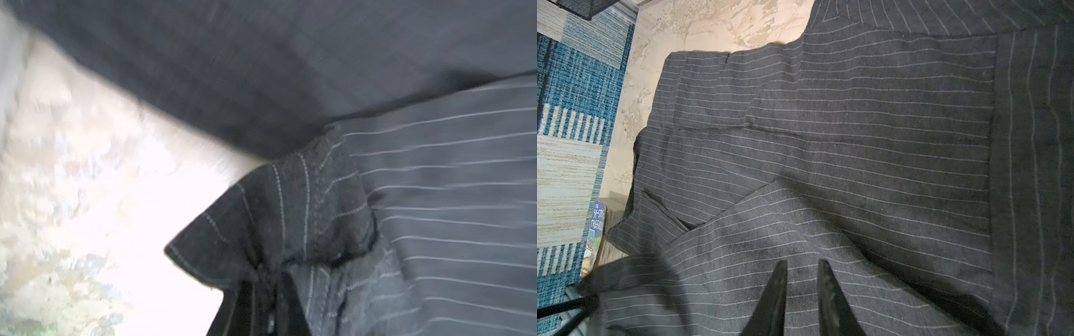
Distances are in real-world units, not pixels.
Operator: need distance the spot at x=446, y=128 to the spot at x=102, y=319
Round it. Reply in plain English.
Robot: The vector from the spot at x=446, y=128 to the spot at x=102, y=319 has a length of 23 cm.
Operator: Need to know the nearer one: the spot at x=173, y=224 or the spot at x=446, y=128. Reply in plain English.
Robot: Between the spot at x=173, y=224 and the spot at x=446, y=128, the one that comes first in depth is the spot at x=446, y=128.
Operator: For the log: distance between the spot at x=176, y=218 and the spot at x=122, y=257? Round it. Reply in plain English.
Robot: Between the spot at x=176, y=218 and the spot at x=122, y=257, the distance is 4 cm.
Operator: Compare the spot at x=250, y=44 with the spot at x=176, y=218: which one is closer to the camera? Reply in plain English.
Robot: Looking at the spot at x=250, y=44 and the spot at x=176, y=218, the camera sits closer to the spot at x=250, y=44.
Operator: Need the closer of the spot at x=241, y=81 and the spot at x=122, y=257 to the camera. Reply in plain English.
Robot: Of the spot at x=241, y=81 and the spot at x=122, y=257, the shallower in depth is the spot at x=241, y=81.
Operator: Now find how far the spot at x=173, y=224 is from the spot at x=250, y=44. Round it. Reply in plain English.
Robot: The 3D distance between the spot at x=250, y=44 and the spot at x=173, y=224 comes to 11 cm.
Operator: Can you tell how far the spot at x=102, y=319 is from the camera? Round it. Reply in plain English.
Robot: From the viewpoint of this photo, the spot at x=102, y=319 is 20 cm away.
